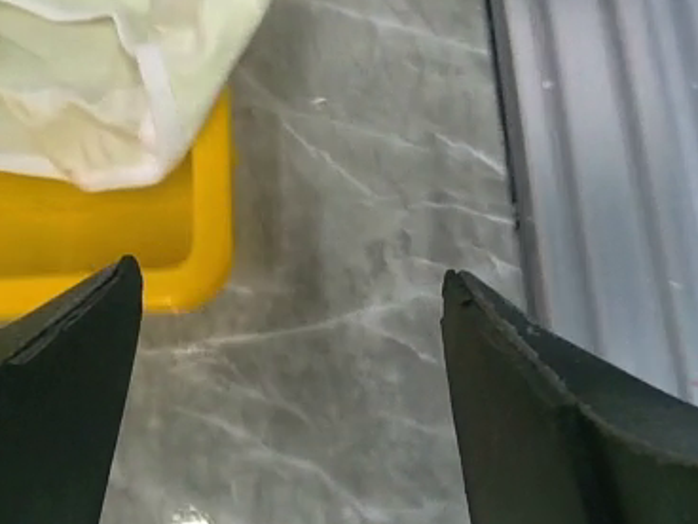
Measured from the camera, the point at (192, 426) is 0.276 m away.
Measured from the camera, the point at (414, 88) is 0.307 m away.
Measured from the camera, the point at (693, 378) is 0.281 m away.
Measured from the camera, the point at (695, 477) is 0.052 m away.
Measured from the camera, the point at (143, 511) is 0.269 m away.
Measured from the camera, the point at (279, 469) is 0.273 m away.
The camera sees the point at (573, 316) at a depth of 0.283 m.
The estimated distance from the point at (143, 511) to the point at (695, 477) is 0.249 m.
